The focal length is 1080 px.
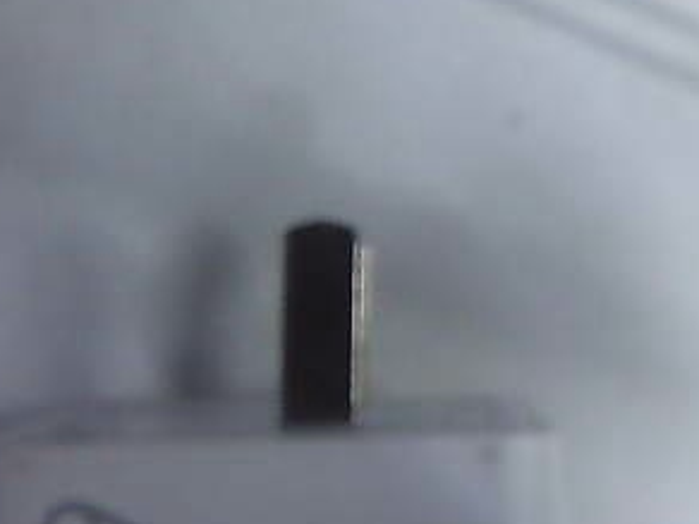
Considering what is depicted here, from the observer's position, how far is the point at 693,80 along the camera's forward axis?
0.364 feet

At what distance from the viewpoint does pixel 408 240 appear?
11.3 centimetres

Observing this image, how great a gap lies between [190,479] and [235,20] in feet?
0.169

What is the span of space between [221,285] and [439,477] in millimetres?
47

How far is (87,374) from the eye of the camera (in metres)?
0.114

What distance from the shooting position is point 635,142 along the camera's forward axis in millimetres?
112

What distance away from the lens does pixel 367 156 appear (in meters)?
0.110

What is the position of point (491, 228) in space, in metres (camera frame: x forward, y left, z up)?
(0.113, -0.015, 0.004)

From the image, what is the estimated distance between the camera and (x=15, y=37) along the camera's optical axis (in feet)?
0.345

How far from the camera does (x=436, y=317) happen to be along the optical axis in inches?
4.54

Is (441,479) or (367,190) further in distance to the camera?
(367,190)

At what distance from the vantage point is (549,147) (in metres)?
0.112

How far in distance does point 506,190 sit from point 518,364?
0.019 m

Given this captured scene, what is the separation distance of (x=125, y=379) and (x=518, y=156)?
0.047 meters

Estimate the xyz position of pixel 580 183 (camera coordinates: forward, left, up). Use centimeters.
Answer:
(11.3, -2.4, 0.8)

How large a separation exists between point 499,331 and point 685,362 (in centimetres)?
2.1

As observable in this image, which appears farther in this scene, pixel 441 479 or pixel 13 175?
pixel 13 175

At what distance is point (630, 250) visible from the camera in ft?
0.378

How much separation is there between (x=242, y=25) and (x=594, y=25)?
0.117 ft

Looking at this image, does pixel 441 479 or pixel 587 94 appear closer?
pixel 441 479

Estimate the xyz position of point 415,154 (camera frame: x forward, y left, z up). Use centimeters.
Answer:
(11.1, -0.7, 1.1)
